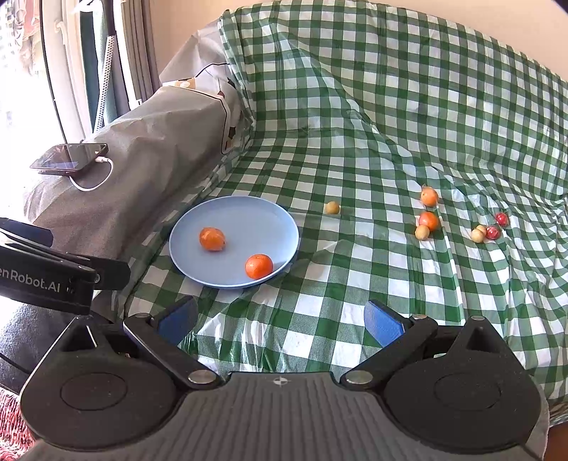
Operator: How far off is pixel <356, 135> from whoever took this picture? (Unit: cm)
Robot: 60.4
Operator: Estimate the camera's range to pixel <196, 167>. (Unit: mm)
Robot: 521
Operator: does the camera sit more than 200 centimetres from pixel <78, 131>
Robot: No
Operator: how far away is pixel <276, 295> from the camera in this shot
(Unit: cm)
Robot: 34.9
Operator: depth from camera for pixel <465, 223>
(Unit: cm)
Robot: 45.7
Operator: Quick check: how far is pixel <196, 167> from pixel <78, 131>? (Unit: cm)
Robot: 83.4
